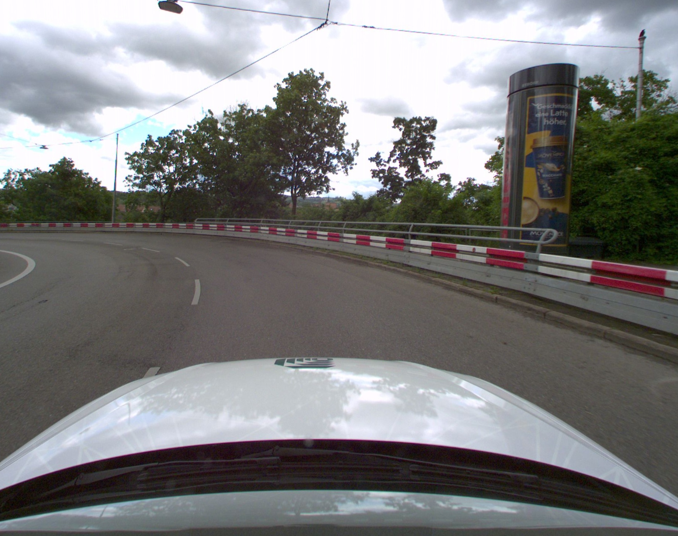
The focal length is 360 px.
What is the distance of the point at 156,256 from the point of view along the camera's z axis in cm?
1512

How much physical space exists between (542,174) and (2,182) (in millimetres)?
75049

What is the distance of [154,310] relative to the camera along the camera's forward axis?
6.10 m

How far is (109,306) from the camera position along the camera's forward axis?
6420 millimetres

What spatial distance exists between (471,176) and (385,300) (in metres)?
23.5

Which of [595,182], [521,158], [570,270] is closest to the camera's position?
[570,270]

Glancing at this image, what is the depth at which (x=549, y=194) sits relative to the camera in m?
8.68

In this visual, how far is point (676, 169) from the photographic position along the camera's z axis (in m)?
12.6

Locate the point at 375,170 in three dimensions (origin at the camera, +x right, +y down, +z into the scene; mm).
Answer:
(2417, -6713, 24830)

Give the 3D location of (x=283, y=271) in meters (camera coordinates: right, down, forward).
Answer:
(-1.67, 0.10, 10.28)

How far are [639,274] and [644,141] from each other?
10599 mm

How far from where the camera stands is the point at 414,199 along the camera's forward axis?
1686cm

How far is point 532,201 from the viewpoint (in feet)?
28.9

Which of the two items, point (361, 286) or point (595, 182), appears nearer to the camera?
point (361, 286)

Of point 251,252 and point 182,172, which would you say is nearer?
point 251,252

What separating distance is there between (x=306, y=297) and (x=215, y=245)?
13717 millimetres

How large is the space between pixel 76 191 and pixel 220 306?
47.0 metres

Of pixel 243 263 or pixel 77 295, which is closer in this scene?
pixel 77 295

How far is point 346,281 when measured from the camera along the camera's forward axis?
28.5ft

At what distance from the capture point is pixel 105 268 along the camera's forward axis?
12102mm

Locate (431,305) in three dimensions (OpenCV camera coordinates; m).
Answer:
(1.50, 0.59, 6.33)

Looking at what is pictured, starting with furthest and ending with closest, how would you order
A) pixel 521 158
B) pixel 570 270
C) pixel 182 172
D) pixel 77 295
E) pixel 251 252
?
pixel 182 172
pixel 251 252
pixel 521 158
pixel 77 295
pixel 570 270

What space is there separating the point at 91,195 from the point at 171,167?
20.3m
